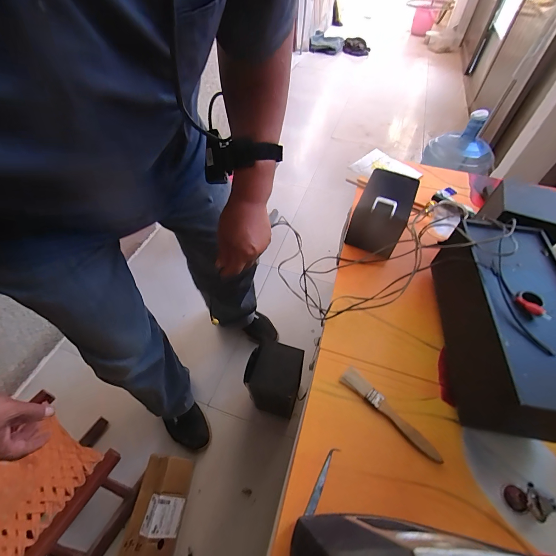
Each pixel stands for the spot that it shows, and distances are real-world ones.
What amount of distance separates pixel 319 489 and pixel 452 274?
365mm

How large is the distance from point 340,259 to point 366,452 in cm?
32.9

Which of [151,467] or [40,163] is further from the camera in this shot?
[151,467]

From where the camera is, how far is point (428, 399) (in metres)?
0.402

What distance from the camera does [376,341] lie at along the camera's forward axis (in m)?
0.462

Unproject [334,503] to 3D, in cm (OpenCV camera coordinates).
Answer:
(6.7, 26.6, 33.5)

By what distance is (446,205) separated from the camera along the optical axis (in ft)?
1.993

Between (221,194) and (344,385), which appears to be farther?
(221,194)

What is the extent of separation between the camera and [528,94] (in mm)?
1450

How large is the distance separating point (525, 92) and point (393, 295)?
1863mm

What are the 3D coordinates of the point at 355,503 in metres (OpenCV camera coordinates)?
(0.092, 0.268, 0.336)

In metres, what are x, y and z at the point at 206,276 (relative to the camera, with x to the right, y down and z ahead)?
(-0.188, -0.003, 0.748)

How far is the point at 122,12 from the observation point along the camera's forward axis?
0.540ft

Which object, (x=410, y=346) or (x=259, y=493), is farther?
(x=259, y=493)

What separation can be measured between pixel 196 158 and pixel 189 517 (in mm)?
868

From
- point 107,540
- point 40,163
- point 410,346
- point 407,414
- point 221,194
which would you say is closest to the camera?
point 40,163

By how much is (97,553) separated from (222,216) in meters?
0.862

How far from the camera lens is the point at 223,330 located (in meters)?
1.019

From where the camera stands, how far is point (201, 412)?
862mm

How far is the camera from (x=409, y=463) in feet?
1.181

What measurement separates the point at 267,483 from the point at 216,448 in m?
0.173

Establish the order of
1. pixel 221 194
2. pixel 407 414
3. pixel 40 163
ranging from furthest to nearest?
1. pixel 221 194
2. pixel 407 414
3. pixel 40 163

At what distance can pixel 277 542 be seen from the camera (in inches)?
12.54
